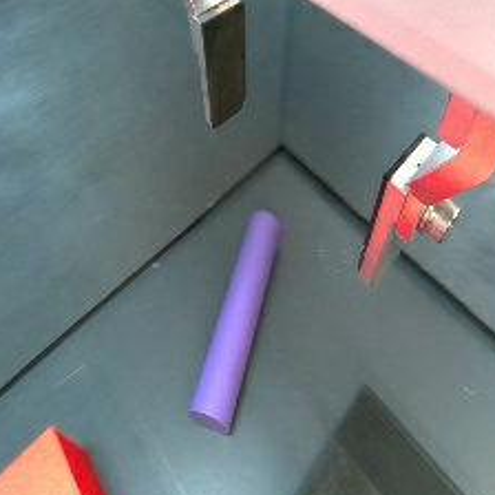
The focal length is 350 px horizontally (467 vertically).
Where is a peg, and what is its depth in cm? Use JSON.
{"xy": [237, 319], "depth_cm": 27.4}
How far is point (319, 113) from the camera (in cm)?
38.6
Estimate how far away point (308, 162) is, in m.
0.392
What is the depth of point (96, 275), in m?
0.315
